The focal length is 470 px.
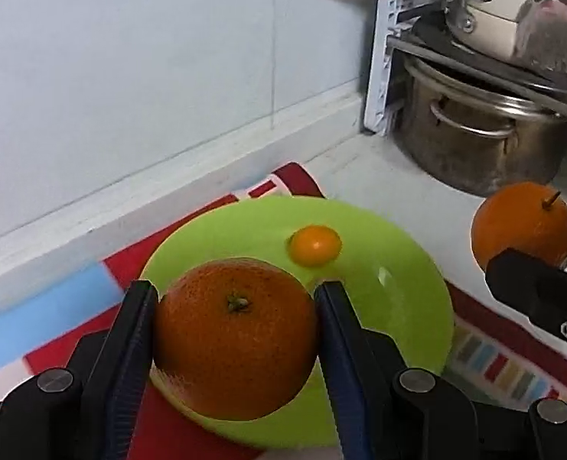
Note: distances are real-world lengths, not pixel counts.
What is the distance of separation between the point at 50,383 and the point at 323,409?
21.9 centimetres

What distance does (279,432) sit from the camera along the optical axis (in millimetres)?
248

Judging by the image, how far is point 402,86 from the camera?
50.3cm

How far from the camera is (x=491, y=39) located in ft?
1.222

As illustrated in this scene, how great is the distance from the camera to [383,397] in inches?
3.11

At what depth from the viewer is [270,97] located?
1.374 feet

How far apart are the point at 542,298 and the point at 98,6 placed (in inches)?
11.16

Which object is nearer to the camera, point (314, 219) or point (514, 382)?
point (514, 382)

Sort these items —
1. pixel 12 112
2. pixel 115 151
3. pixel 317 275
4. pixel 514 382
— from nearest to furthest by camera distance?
pixel 12 112, pixel 514 382, pixel 115 151, pixel 317 275

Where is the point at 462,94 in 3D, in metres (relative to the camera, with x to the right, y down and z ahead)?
(0.161, -0.115, 0.384)

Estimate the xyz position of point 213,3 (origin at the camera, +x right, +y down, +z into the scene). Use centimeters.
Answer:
(-5.0, -16.8, 31.9)

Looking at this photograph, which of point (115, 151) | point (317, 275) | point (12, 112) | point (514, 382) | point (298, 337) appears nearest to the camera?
point (298, 337)

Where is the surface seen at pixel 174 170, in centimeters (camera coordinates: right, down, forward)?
(-8.8, -4.8, 37.3)

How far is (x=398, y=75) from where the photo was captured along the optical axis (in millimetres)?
485

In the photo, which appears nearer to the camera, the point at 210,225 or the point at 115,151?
the point at 115,151

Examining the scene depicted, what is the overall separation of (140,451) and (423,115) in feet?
1.246

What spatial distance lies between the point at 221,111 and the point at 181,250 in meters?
0.123

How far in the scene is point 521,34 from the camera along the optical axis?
1.144 ft

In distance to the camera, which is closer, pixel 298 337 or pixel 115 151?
pixel 298 337

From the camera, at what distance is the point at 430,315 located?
31.6 centimetres

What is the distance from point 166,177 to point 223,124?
0.070 metres

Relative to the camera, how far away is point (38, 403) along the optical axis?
0.224 ft

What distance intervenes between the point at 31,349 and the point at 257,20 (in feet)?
1.014
